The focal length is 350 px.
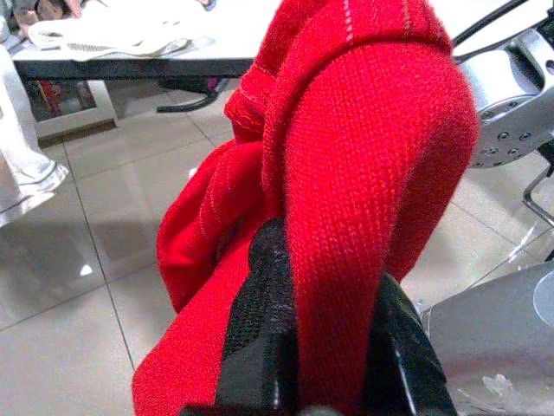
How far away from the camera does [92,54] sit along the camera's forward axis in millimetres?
331

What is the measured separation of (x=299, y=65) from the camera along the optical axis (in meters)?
0.063

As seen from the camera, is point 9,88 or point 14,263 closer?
point 9,88

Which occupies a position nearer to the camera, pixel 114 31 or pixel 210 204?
pixel 210 204

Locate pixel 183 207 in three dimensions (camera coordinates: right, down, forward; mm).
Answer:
(-39, -1, 141)

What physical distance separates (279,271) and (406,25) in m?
0.046

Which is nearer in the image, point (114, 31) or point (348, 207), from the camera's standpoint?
point (348, 207)

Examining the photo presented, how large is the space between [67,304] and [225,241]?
95.4 cm

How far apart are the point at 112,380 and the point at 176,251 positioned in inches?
31.76

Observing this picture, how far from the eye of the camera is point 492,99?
0.618 ft

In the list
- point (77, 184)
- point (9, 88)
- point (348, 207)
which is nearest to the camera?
point (348, 207)

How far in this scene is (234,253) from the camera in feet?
0.390

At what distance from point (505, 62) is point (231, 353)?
214mm

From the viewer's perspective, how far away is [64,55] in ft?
1.096

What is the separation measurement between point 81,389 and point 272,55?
3.000 feet

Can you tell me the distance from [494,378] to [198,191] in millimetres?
270

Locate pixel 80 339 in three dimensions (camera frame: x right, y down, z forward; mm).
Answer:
(-482, 310, 836)

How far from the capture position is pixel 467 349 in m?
0.278

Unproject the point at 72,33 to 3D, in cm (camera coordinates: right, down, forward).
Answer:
(-20.3, -17.2, 33.8)

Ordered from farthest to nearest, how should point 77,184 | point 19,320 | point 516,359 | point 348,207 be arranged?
point 77,184 → point 19,320 → point 516,359 → point 348,207

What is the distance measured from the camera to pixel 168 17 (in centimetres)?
35.9

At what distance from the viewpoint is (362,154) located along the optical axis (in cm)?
5.4

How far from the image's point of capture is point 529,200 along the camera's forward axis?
125.0cm
